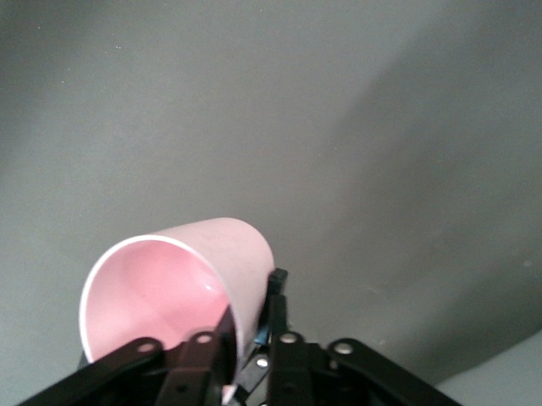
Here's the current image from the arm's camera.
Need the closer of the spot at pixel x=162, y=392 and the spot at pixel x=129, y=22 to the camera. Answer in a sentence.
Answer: The nearer to the camera, of the spot at pixel x=162, y=392 and the spot at pixel x=129, y=22, is the spot at pixel x=162, y=392.
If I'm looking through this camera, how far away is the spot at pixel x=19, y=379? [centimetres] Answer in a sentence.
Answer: Looking through the camera, the spot at pixel x=19, y=379 is about 73.7 cm away.
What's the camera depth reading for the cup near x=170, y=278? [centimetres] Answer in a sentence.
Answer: Looking through the camera, the cup near x=170, y=278 is about 19.1 cm away.
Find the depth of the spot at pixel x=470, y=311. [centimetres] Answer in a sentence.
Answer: The spot at pixel x=470, y=311 sits 66.3 cm from the camera.
